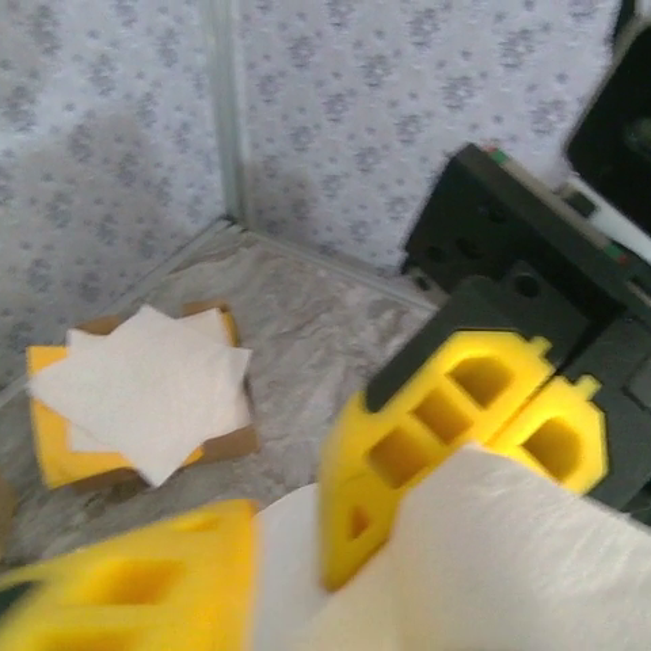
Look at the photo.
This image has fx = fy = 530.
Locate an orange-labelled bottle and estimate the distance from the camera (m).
no orange-labelled bottle visible
Can you see the napkin?
yes
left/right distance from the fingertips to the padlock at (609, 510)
no padlock in view
